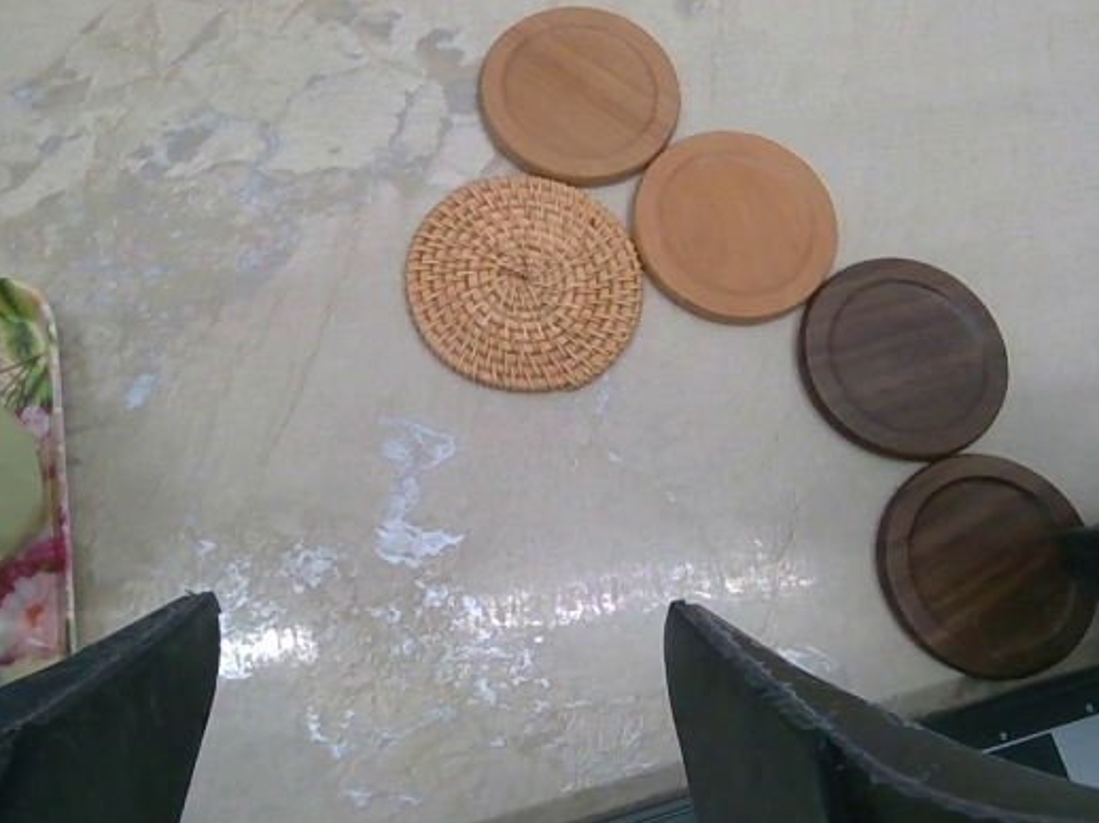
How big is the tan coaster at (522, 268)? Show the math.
Physical span ≈ 9.8 cm
Edges: (408, 283), (641, 283)
Span in pixels = 641 - 408 = 233 px
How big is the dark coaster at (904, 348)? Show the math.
Physical span ≈ 9.0 cm
Edges: (800, 359), (1006, 359)
Span in pixels = 1006 - 800 = 206 px
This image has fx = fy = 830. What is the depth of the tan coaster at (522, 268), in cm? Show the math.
Distance from the camera = focal length * physical span / span in pixels = 830 * 9.8 / 233 = 34.9 cm
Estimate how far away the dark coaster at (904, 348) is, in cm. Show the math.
Distance from the camera = focal length * physical span / span in pixels = 830 * 9.0 / 206 = 36.3 cm
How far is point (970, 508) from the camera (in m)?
0.33
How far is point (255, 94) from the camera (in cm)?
36.5
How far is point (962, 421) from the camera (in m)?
0.34
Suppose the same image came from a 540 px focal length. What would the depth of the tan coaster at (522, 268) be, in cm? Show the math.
Distance from the camera = focal length * physical span / span in pixels = 540 * 9.8 / 233 = 22.7 cm
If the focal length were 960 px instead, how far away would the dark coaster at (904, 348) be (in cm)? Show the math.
Distance from the camera = focal length * physical span / span in pixels = 960 * 9.0 / 206 = 41.9 cm
